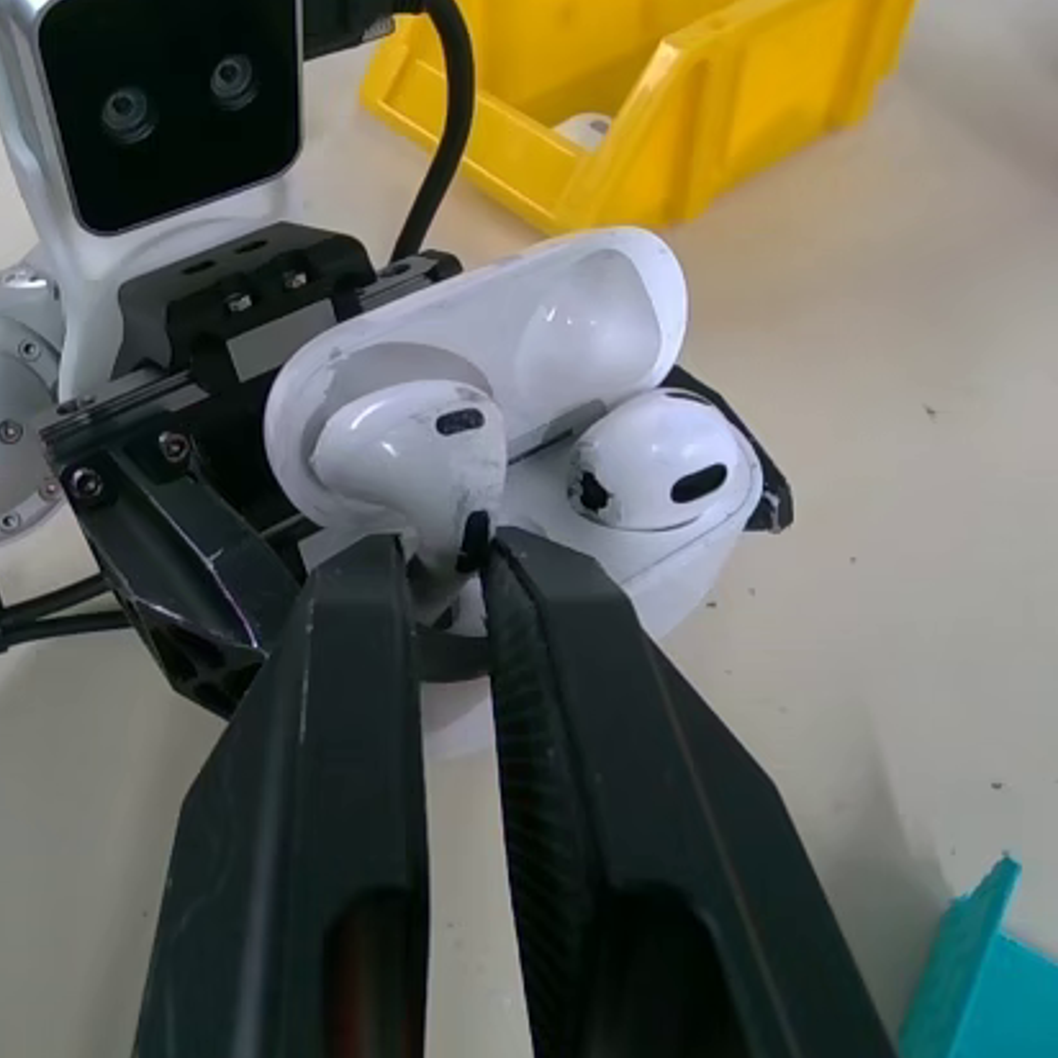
**x, y, z in centimetres of the earbud relative to the camera (x right, y down, z forward)?**
(0.2, -0.5, 10.9)

